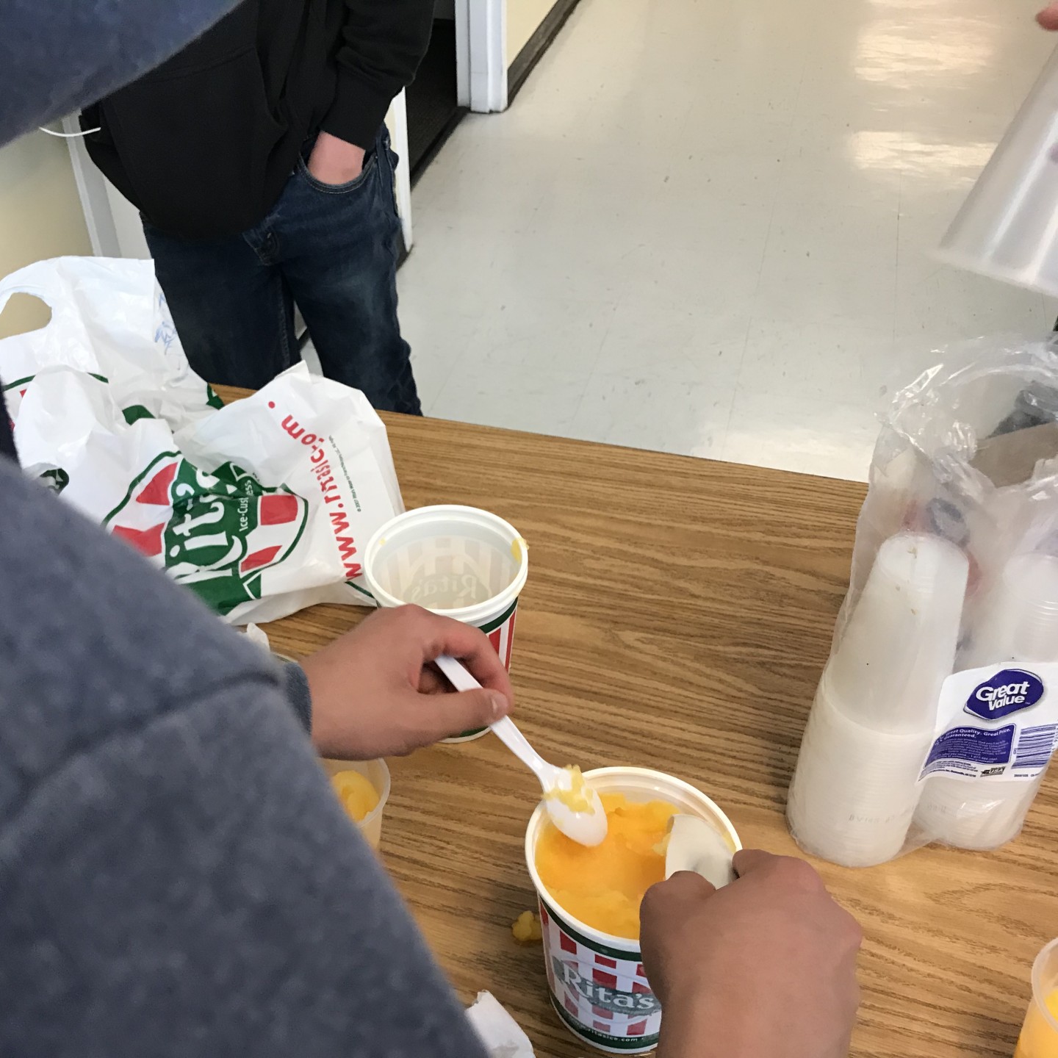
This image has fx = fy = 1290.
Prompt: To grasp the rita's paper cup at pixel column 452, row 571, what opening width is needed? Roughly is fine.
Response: 12 centimetres

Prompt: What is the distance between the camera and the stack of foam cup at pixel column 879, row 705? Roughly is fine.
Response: 73 centimetres

